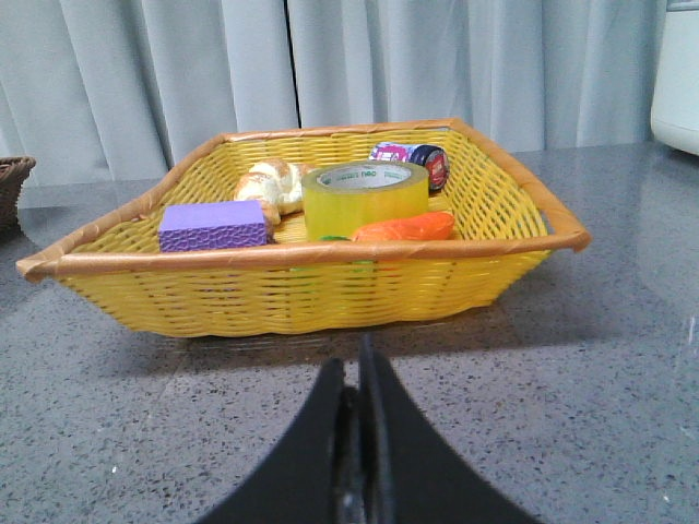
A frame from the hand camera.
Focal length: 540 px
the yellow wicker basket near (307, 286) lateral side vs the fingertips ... left
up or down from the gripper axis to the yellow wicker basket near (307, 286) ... down
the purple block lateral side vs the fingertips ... left
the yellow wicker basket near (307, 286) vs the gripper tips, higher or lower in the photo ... higher
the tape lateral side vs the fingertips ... right
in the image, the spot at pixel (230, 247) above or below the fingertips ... above
